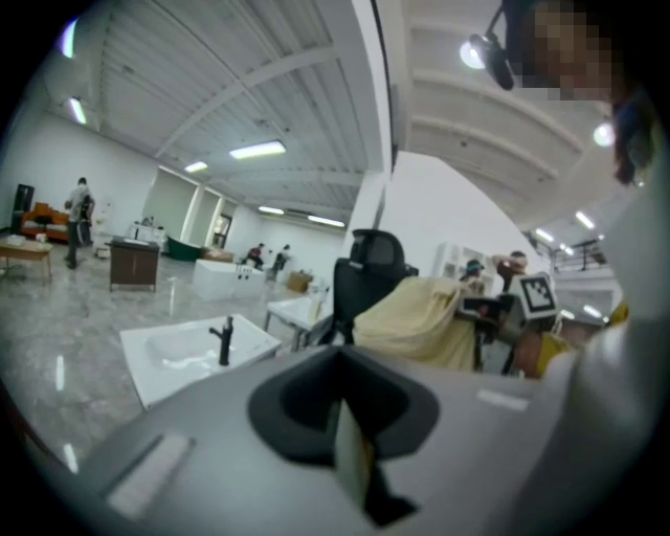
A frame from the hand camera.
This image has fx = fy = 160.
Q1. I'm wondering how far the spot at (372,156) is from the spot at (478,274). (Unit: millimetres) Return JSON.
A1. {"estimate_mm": 1937}

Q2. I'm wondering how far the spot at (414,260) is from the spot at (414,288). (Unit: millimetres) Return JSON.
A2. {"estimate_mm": 2549}

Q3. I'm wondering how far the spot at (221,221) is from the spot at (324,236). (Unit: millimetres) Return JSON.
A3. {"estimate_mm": 3565}

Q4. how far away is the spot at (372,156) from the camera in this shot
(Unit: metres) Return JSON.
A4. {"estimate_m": 1.598}

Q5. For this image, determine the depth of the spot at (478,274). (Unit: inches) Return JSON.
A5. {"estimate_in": 61.7}

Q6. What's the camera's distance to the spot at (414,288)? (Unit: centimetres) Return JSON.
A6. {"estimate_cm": 23.1}

